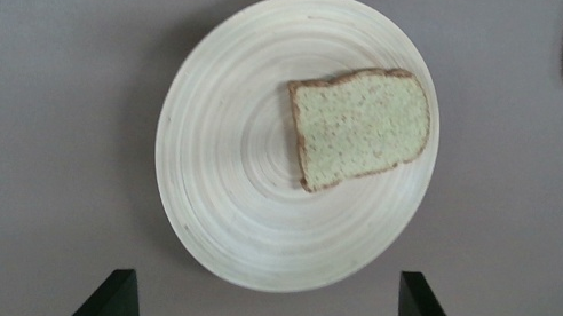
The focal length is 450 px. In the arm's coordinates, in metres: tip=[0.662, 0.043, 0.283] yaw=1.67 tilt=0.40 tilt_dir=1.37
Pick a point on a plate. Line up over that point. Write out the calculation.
Plate: pixel (240, 211)
Going straight down, the gripper lands at: (178, 147)
Gap right in the image ≈ 0.059 m
Gap up in the image ≈ -0.077 m
Image right, in the arm's axes = (cos(yaw), sin(yaw)) = (cos(1.67), sin(1.67)) = (-0.099, 0.995)
Image up, in the arm's axes = (-sin(yaw), cos(yaw)) = (-0.995, -0.099)
Move = gap right * image right + gap up * image up = 0.059 * (-0.099, 0.995) + (-0.077) * (-0.995, -0.099) = (0.071, 0.066) m
New position = tip + move = (0.662, 0.043) + (0.071, 0.066) = (0.733, 0.109) m
Distance to move = sqrt(0.071^2 + 0.066^2) = 0.097 m
Already lined up (within 0.02 m)? 0.097 >= 0.02, so no
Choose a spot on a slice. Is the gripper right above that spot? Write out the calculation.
Slice: pixel (363, 121)
Going straight down, the gripper lands at: (178, 147)
Gap right in the image ≈ 0.187 m
Gap up in the image ≈ 0.008 m
Image right, in the arm's axes = (cos(yaw), sin(yaw)) = (cos(1.67), sin(1.67)) = (-0.099, 0.995)
Image up, in the arm's axes = (-sin(yaw), cos(yaw)) = (-0.995, -0.099)
Move = gap right * image right + gap up * image up = 0.187 * (-0.099, 0.995) + 0.008 * (-0.995, -0.099) = (-0.026, 0.185) m
New position = tip + move = (0.662, 0.043) + (-0.026, 0.185) = (0.636, 0.228) m
Distance to move = sqrt((-0.026)^2 + 0.185^2) = 0.187 m
Lined up (within 0.02 m)? 0.187 >= 0.02, so no
